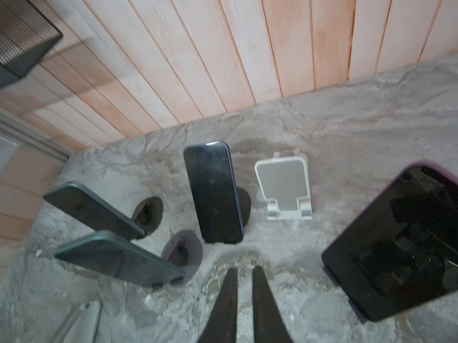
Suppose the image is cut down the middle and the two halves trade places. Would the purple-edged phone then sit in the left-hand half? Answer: yes
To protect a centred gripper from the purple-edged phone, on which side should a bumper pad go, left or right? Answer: right
